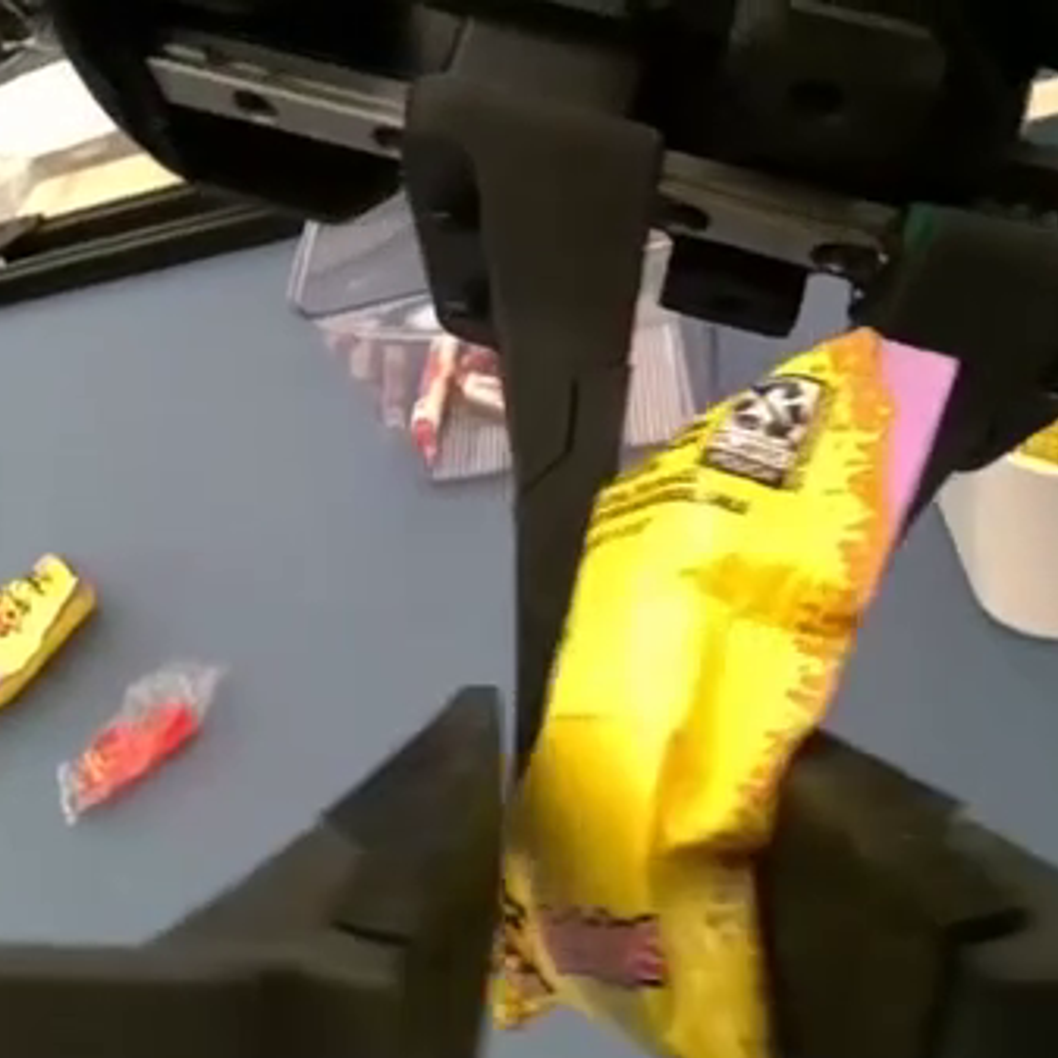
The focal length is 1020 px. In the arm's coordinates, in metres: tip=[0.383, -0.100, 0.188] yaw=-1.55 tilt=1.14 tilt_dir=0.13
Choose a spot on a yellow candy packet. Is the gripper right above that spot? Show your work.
Yellow candy packet: at (745, 529)
Going straight down, the gripper lands at: (607, 752)
Gap right in the image ≈ 0.018 m
Gap up in the image ≈ 0.005 m
Image right, in the arm's axes = (cos(yaw), sin(yaw)) = (cos(-1.55), sin(-1.55)) = (0.021, -1.000)
Image up, in the arm's axes = (-sin(yaw), cos(yaw)) = (1.000, 0.021)
Move = gap right * image right + gap up * image up = 0.018 * (0.021, -1.000) + 0.005 * (1.000, 0.021) = (0.005, -0.018) m
Goal = tip + move = (0.383, -0.100) + (0.005, -0.018) = (0.388, -0.118) m
Length of the move = sqrt(0.005^2 + (-0.018)^2) = 0.019 m
Lined up (within 0.02 m)? 0.019 < 0.02, so yes
